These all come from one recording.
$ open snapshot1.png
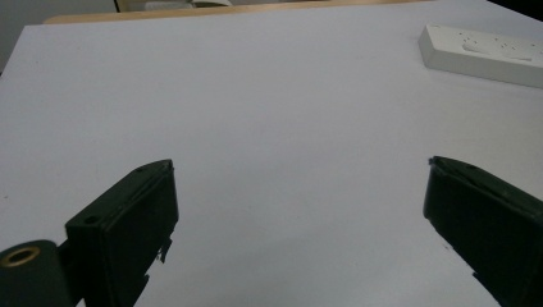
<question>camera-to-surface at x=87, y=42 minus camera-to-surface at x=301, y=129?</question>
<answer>3.4 inches</answer>
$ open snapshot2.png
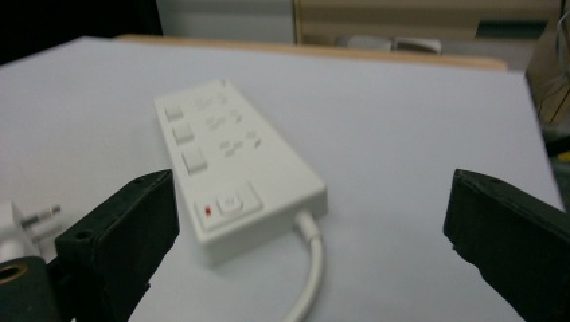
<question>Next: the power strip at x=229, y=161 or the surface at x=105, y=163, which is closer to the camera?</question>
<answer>The power strip at x=229, y=161</answer>
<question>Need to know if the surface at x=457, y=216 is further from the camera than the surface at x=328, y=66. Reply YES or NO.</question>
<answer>NO</answer>
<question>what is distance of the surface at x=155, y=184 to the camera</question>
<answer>3.2 inches</answer>
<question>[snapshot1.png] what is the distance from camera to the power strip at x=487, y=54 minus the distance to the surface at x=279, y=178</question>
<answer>4.8 inches</answer>
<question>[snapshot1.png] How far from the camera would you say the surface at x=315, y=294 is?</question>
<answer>5.7 inches</answer>
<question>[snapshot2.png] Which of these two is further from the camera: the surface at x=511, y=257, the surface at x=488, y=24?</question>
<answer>The surface at x=488, y=24</answer>
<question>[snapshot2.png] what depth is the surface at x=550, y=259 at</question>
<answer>2.4 inches</answer>
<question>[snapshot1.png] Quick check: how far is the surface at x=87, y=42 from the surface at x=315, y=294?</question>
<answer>14.4 inches</answer>
